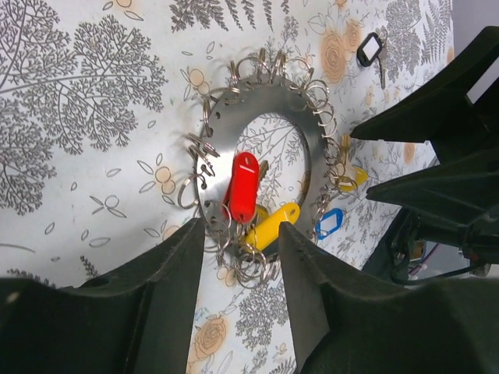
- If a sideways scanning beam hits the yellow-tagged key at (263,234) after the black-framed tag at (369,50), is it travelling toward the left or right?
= left
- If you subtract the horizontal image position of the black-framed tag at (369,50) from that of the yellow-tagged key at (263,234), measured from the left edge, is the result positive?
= no
